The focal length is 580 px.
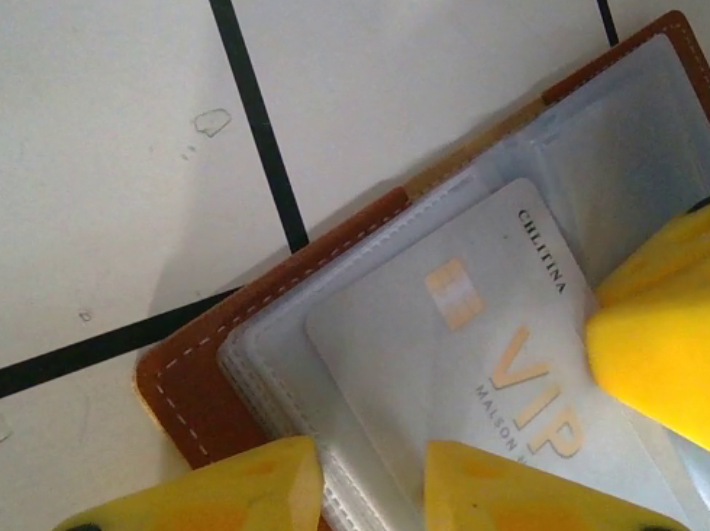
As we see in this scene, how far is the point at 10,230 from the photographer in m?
0.08

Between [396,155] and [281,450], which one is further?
[396,155]

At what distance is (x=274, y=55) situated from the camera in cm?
10.3

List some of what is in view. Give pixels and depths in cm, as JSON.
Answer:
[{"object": "open card holder", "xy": [209, 387], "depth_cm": 9.1}]

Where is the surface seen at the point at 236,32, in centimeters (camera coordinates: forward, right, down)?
(10.0, -2.1, -4.1)

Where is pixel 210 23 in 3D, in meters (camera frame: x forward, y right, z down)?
(0.098, -0.025, -0.042)

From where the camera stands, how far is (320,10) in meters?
0.11

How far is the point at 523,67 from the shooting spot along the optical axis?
0.427 feet

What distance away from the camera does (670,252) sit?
11.3cm

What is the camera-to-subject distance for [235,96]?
9.9 centimetres

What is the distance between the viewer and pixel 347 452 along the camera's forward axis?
0.09m

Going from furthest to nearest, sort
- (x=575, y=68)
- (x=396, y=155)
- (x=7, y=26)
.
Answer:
(x=575, y=68) → (x=396, y=155) → (x=7, y=26)

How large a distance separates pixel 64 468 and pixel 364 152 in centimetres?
7.2

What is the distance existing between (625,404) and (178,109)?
10.3cm

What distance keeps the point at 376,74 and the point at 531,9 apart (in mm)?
48

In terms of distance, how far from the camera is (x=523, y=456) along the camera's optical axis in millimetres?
106

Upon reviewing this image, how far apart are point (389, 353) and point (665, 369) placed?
4.7 centimetres

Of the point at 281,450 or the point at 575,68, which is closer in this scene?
the point at 281,450
